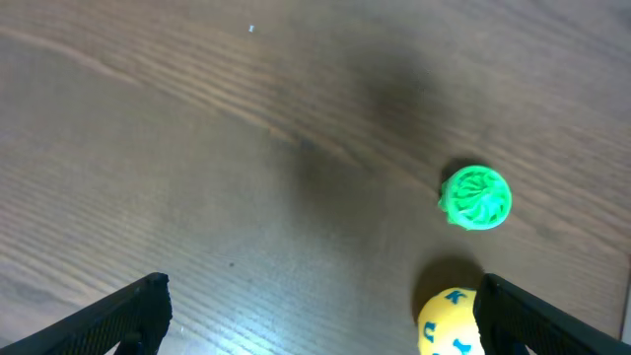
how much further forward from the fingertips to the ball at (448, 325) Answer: 72mm
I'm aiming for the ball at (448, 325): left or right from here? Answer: right
